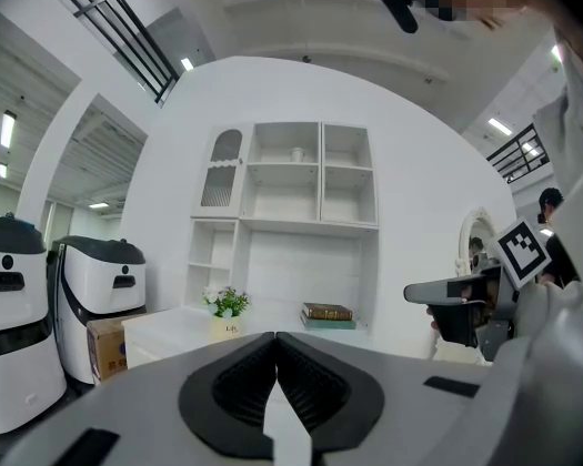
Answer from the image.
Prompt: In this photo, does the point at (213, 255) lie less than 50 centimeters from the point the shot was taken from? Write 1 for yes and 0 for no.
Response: 0

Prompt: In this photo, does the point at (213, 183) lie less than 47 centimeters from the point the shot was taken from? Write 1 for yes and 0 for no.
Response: 0

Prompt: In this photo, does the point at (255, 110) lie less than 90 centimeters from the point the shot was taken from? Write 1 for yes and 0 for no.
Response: 0

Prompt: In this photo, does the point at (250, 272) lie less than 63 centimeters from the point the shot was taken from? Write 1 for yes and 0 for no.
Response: 0

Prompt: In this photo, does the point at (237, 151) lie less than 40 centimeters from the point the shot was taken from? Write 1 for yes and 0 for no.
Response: 0

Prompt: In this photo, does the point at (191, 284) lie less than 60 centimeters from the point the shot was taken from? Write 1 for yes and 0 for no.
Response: 0

